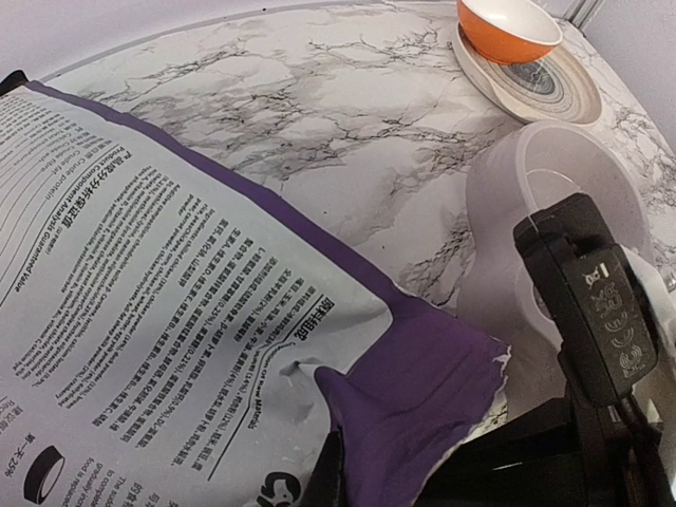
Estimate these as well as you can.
> Which one is deeper in the image, the purple bag seen at [158, 296] or pixel [604, 30]?
Pixel [604, 30].
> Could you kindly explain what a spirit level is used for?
A spirit level is used to check whether a surface is perfectly horizontal or vertical.
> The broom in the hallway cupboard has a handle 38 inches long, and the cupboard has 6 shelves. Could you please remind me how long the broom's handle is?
38 inches
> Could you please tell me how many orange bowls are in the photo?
There is one orange bowl.
> How far back from the lens is pixel [344, 52]?
About 30.3 cm.
> Give the depth of pixel [530, 393] relative to the camera.
About 18.8 cm.
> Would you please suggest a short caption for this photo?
Printed bag on a marbled table
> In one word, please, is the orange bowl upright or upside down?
Upright
